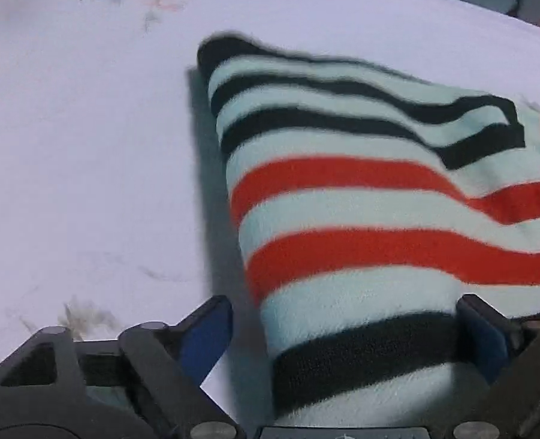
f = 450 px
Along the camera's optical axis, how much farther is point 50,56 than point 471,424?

192 millimetres

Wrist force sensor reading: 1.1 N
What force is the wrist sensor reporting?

1.1 N

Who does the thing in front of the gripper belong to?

Can't tell from a photo

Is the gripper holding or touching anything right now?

The gripper's fingers are at the fabric, and the right one seems to be touching it, but I can't tell if it has a grip.

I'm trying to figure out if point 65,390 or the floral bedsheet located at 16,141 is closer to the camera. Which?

point 65,390

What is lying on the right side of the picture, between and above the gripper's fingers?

A striped piece of fabric

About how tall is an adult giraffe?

About 5 metres

